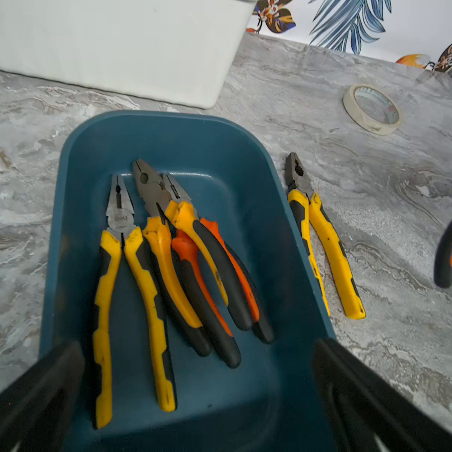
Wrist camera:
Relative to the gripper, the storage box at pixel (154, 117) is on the left.
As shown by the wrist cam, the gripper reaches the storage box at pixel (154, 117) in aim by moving up.
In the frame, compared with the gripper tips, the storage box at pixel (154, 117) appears higher.
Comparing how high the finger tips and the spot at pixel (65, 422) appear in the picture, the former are higher.
